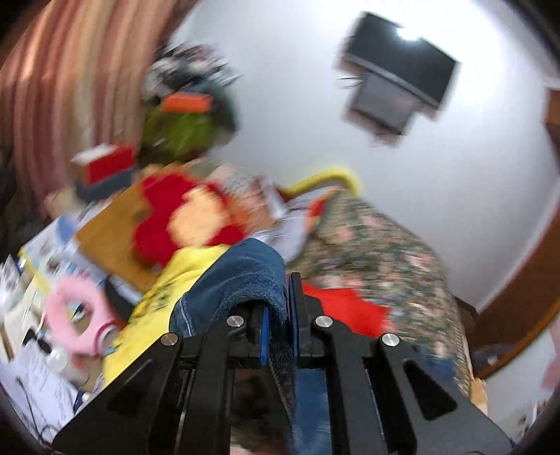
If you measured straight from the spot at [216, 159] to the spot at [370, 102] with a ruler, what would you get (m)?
about 1.254m
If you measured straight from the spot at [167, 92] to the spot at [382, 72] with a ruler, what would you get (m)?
about 1.334m
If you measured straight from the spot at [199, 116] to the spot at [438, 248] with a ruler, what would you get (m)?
about 2.081m
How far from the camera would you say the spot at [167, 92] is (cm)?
about 100.6cm
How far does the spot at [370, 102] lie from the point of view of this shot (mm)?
about 1093mm
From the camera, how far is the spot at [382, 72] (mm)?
about 973mm
